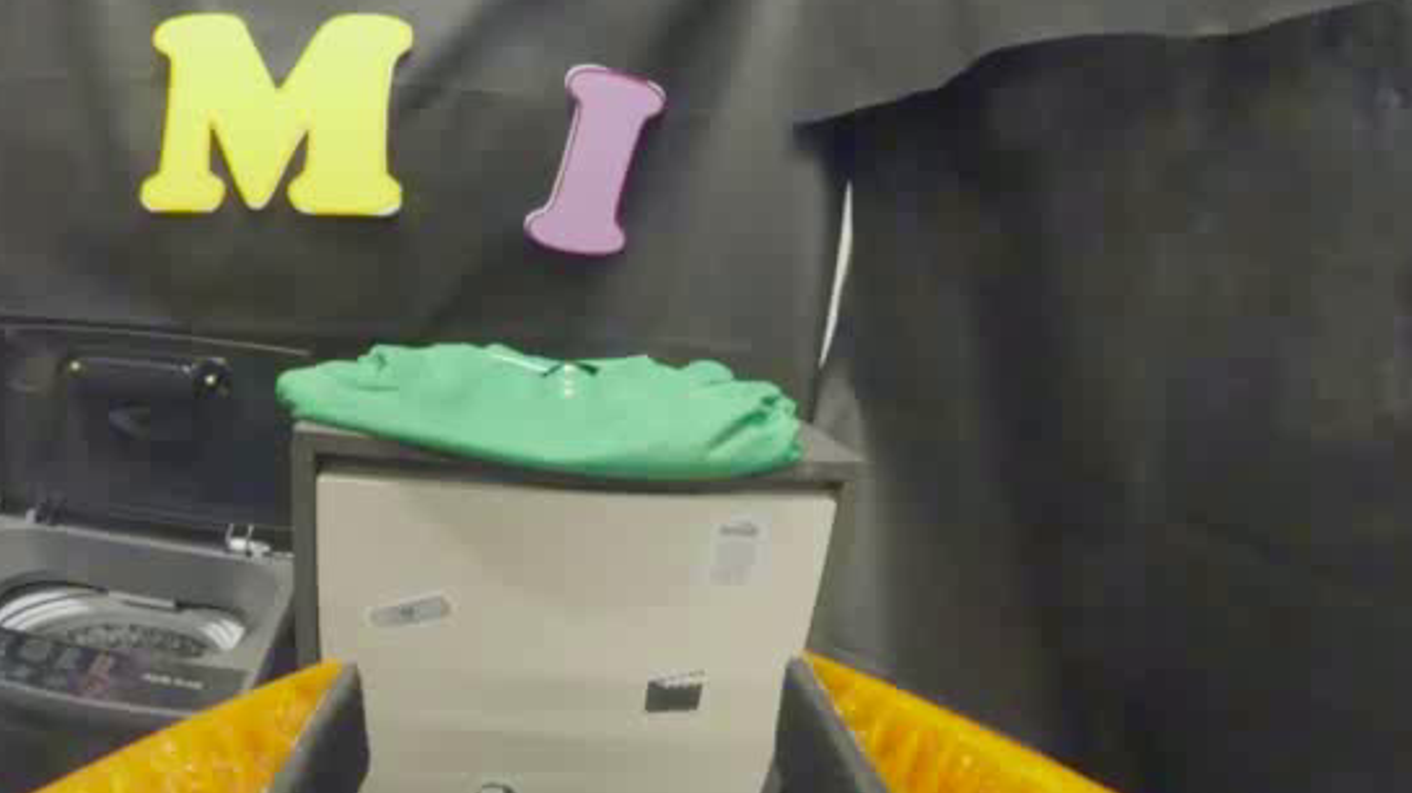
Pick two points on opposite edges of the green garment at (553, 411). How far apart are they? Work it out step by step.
Physical size ~ 35.3 cm
Edges: (277, 391), (796, 430)
Size in the image = sqrt((796 - 277)**2 + (430 - 391)**2) = 520 px
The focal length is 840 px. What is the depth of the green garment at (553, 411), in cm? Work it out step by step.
Depth = focal length * physical size / size in the image = 840 * 35.3 / 520 = 57.0 cm
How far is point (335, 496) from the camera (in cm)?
50.5
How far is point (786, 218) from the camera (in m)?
1.14
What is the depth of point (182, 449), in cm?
84.0
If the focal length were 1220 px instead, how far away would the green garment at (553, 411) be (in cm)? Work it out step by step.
Depth = focal length * physical size / size in the image = 1220 * 35.3 / 520 = 82.8 cm
